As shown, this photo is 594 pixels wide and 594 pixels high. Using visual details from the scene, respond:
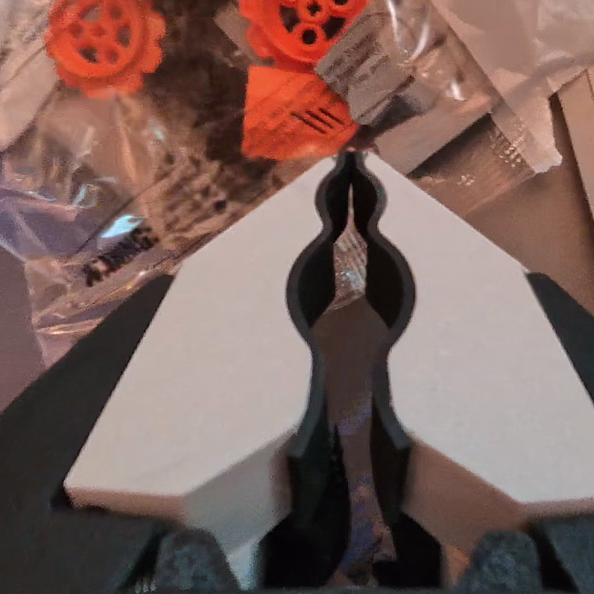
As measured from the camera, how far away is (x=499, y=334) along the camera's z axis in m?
0.083

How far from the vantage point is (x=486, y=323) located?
0.277ft

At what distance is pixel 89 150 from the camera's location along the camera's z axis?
0.184m

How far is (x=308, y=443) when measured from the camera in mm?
74

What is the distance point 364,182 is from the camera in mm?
118

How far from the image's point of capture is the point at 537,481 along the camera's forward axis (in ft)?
0.216

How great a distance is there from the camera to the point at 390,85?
15.2cm

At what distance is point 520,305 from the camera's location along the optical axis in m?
0.087
